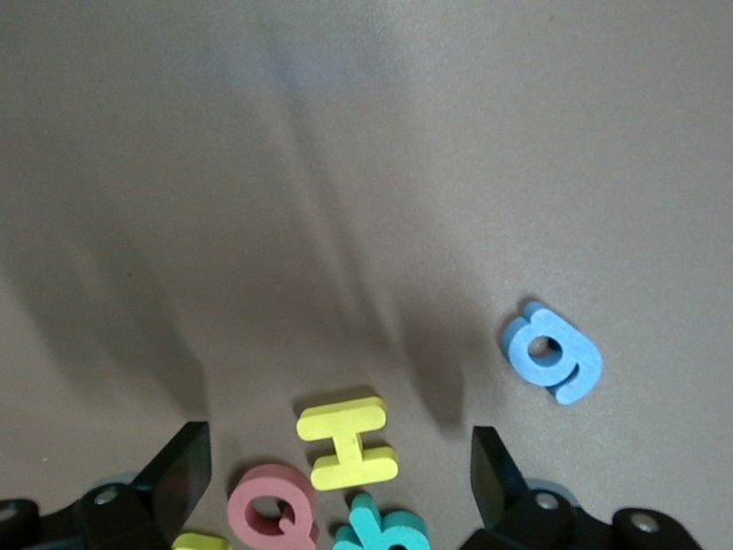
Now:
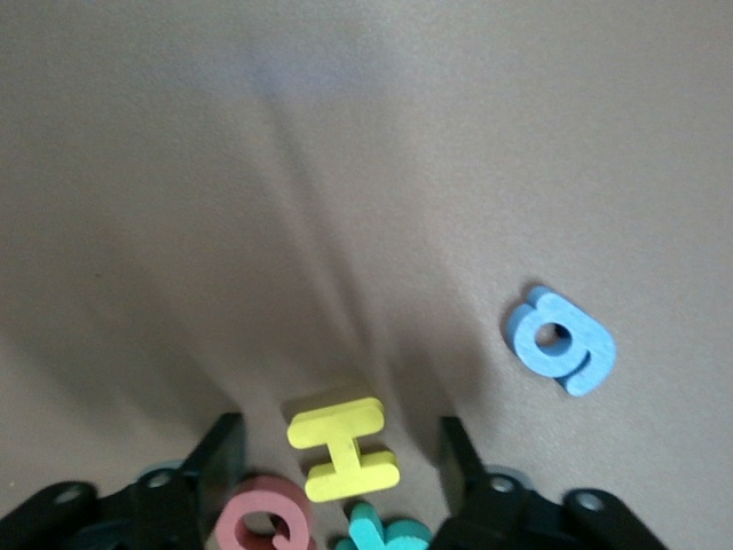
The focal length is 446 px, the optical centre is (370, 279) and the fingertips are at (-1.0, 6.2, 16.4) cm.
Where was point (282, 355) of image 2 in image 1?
[293, 354]
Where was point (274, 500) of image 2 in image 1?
[281, 486]
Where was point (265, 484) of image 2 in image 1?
[273, 471]
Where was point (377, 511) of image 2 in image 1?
[375, 501]
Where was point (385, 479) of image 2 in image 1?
[384, 472]
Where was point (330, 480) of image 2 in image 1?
[334, 471]
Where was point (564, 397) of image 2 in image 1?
[553, 404]
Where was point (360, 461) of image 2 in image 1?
[362, 455]
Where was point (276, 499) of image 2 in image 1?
[283, 485]
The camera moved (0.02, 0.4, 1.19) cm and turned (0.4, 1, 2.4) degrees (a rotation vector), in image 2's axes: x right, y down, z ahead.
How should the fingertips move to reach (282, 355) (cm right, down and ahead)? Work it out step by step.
In image 1: (293, 354)
Lens distortion: small
Without the rotation = (293, 354) rotated by (-0.4, -1, -2.4) degrees = (288, 361)
Shift in x = 288 - 282 = 6 px, too small to triangulate
Estimated depth ≈ 14.5 cm
Right of the camera = (x - centre x) × depth / focal length = (282 - 370) × 14.5 / 446 = -2.9 cm
Down from the camera = (y - centre y) × depth / focal length = (355 - 279) × 14.5 / 446 = 2.5 cm
Offset = (right, down, depth) - fingertips = (-2.9, 2.5, 14.5) - (-1.0, 6.2, 16.4) = (-1.9, -3.7, -1.9) cm
Between the fingers? no
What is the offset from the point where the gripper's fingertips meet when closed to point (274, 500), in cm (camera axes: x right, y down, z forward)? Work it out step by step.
In image 1: (281, 486)
Lens distortion: small
Without the rotation = (281, 486) rotated by (-0.4, -1, -2.4) degrees = (281, 494)
Shift in x = 281 - 274 = 7 px, too small to triangulate
Estimated depth ≈ 14.7 cm
Right of the camera = (x - centre x) × depth / focal length = (274 - 370) × 14.7 / 446 = -3.2 cm
Down from the camera = (y - centre y) × depth / focal length = (500 - 279) × 14.7 / 446 = 7.3 cm
Offset = (right, down, depth) - fingertips = (-3.2, 7.3, 14.7) - (-1.0, 6.2, 16.4) = (-2.2, 1.1, -1.7) cm
Between the fingers? maybe
